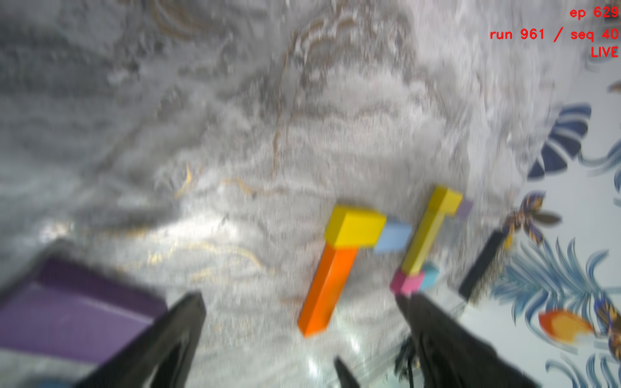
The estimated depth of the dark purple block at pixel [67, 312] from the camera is 9.3 centimetres.
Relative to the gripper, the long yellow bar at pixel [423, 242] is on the right.
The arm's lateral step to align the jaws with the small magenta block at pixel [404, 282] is 13.4 centimetres to the right.
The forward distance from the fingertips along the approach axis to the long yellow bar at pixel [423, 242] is 16.0 centimetres.
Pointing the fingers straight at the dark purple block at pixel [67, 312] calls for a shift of 10.2 centimetres to the left and 0.0 centimetres down.
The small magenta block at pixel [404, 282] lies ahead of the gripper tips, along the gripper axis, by 14.3 centimetres.
